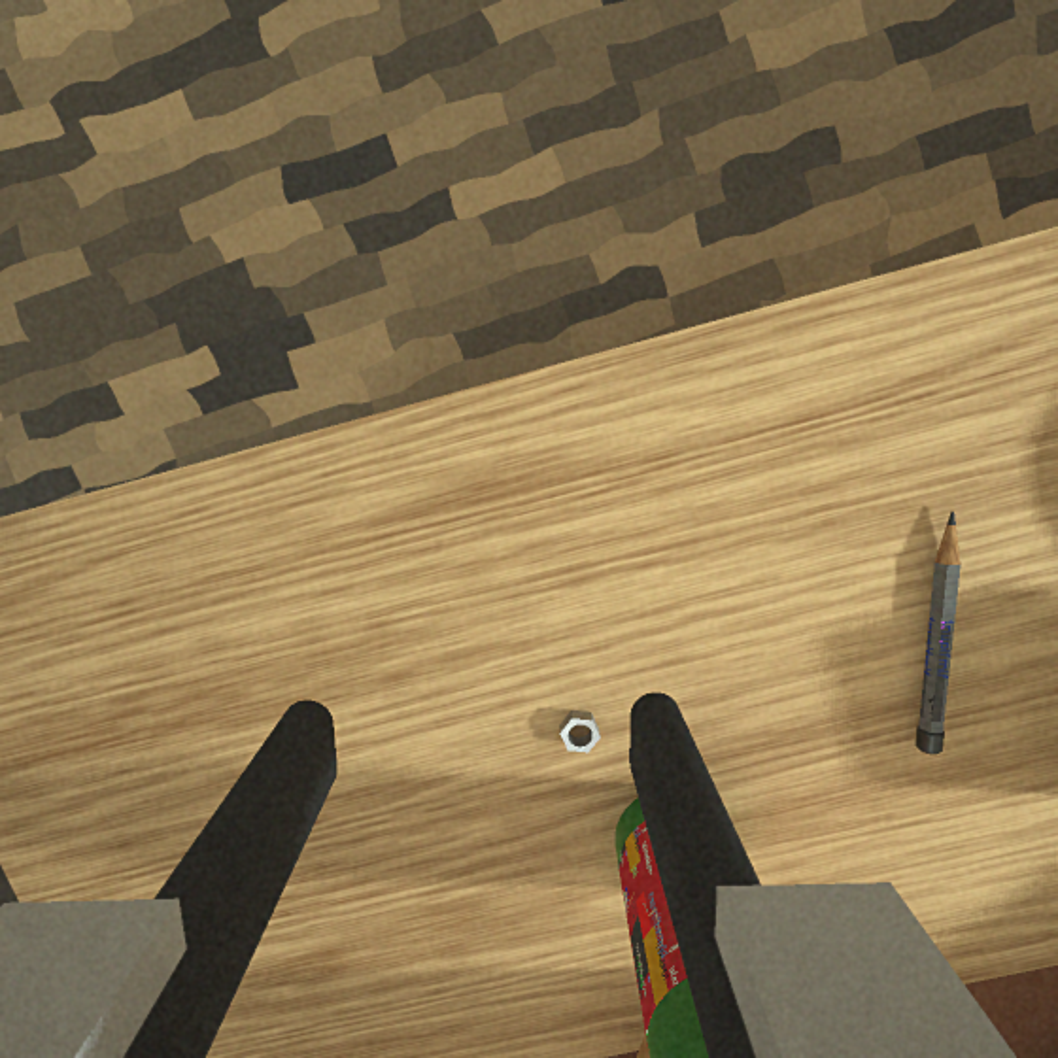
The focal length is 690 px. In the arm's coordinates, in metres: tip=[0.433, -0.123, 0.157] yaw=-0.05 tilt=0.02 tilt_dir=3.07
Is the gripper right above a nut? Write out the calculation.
Nut: at (579, 741)
Spot straight below the gripper: (505, 587)
Error right in the image ≈ 0.025 m
Error up in the image ≈ -0.059 m
Image right, in the arm's axes = (cos(yaw), sin(yaw)) = (cos(-0.05), sin(-0.05)) = (0.999, -0.050)
Image up, in the arm's axes = (-sin(yaw), cos(yaw)) = (0.050, 0.999)
Move = error right × image right + error up × image up = 0.025 × (0.999, -0.050) + (-0.059) × (0.050, 0.999) = (0.022, -0.060) m
Target = tip + move = (0.433, -0.123) + (0.022, -0.060) = (0.455, -0.183) m
Length of the move = √(0.022² + (-0.060)²) = 0.064 m
Lined up (within 0.02 m)? 0.064 ≥ 0.02, so no
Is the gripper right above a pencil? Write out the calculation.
Pencil: at (939, 643)
Spot straight below the gripper: (505, 587)
Error right in the image ≈ 0.150 m
Error up in the image ≈ -0.021 m
Image right, in the arm's axes = (cos(yaw), sin(yaw)) = (cos(-0.05), sin(-0.05)) = (0.999, -0.050)
Image up, in the arm's axes = (-sin(yaw), cos(yaw)) = (0.050, 0.999)
Move = error right × image right + error up × image up = 0.150 × (0.999, -0.050) + (-0.021) × (0.050, 0.999) = (0.149, -0.028) m
Target = tip + move = (0.433, -0.123) + (0.149, -0.028) = (0.582, -0.151) m
Length of the move = √(0.149² + (-0.028)²) = 0.152 m
Lined up (within 0.02 m)? 0.152 ≥ 0.02, so no
